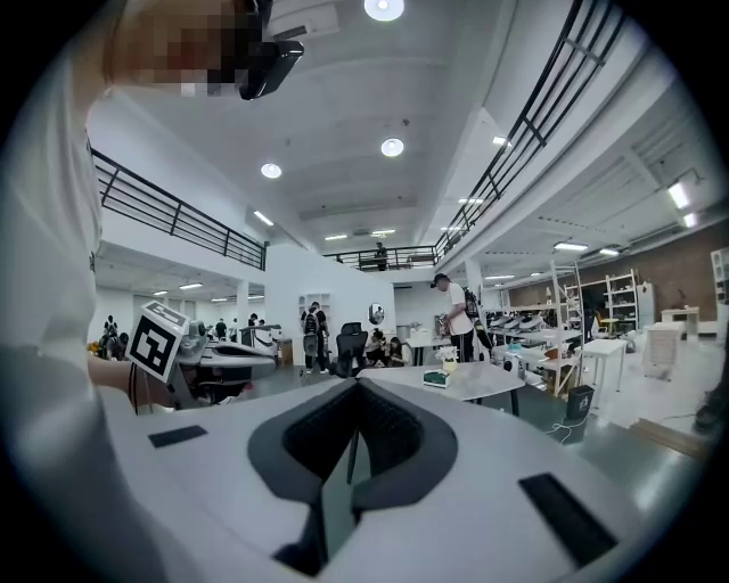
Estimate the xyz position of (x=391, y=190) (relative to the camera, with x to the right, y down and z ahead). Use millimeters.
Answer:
(1181, -4151, 6134)

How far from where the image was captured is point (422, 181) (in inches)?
219.36

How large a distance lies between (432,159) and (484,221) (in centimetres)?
335.2

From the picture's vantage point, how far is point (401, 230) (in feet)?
29.535

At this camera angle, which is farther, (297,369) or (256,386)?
(297,369)

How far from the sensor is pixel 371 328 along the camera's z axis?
4.571m

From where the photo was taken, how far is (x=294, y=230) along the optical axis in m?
7.503

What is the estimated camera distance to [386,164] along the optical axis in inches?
191.16

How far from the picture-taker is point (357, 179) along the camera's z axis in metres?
5.532

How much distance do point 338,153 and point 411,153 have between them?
2.263m

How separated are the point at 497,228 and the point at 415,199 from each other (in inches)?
203.61

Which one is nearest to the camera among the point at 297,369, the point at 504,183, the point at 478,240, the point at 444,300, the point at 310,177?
the point at 504,183

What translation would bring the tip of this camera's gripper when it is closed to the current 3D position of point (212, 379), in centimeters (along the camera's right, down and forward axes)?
(-17.6, 5.1, 5.2)

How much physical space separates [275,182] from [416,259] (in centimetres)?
599.1

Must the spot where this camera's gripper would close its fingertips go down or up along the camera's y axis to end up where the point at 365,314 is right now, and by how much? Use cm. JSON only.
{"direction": "down", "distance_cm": 48.2}

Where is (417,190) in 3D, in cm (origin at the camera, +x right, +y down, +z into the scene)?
(223.7, -418.3, 605.6)

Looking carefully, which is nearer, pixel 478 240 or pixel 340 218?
pixel 478 240

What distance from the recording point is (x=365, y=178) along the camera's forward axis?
215.29 inches

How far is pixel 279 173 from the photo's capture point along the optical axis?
370.3 cm

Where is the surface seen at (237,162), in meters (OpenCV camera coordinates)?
(-3.680, -3.955, 3.655)

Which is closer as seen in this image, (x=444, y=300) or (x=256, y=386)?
(x=256, y=386)

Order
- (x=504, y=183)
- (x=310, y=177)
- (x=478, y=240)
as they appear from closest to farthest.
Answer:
(x=504, y=183) < (x=478, y=240) < (x=310, y=177)

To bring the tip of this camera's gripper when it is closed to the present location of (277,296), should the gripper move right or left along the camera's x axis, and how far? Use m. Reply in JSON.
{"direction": "left", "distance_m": 2.539}

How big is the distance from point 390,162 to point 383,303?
461.0 cm

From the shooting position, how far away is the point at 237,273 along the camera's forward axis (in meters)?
4.002

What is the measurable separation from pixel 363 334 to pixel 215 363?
239.8 cm

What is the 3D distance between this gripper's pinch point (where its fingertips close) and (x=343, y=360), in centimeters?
244.9
